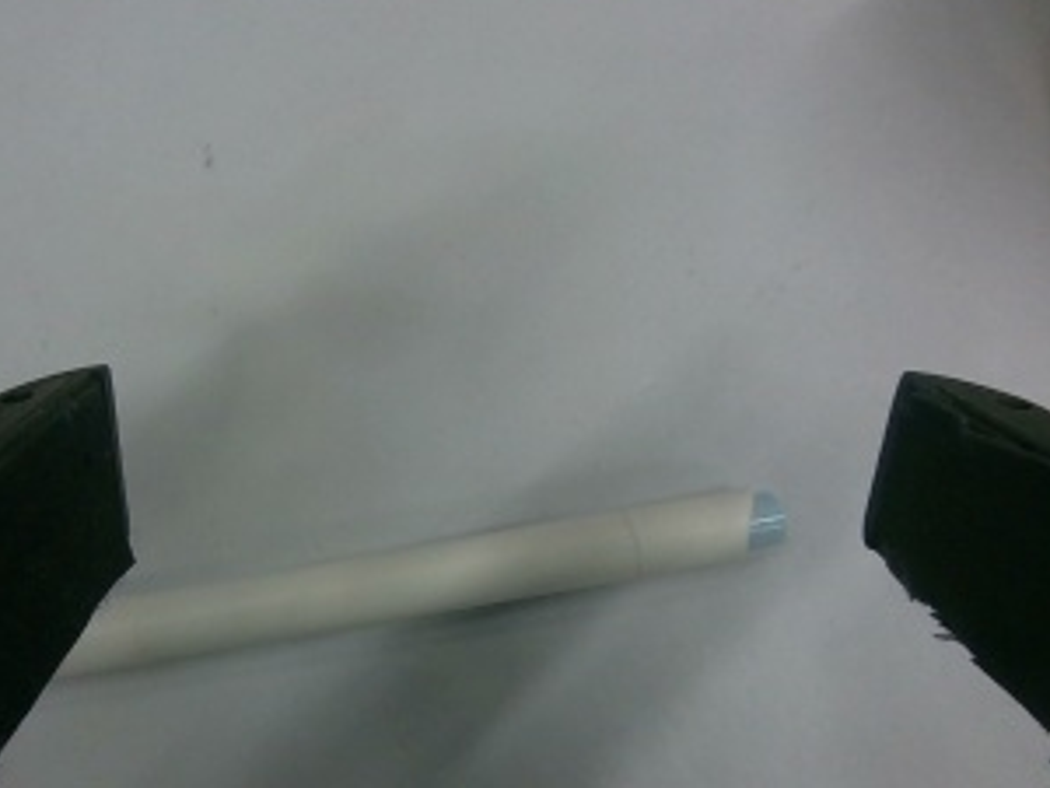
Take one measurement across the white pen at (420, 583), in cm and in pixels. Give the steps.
Actual span ≈ 1.2 cm
Edge pixels: (414, 547), (426, 612)
Span in pixels = sqrt((426 - 414)^2 + (612 - 547)^2) = 66 px
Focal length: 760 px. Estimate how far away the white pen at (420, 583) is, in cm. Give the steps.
Distance from the camera = focal length * actual span / span in pixels = 760 * 1.2 / 66 = 13.8 cm
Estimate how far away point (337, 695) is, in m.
0.143
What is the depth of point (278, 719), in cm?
14.2
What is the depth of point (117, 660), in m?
0.141
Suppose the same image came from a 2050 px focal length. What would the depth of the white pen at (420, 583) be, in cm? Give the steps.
Distance from the camera = focal length * actual span / span in pixels = 2050 * 1.2 / 66 = 37.3 cm
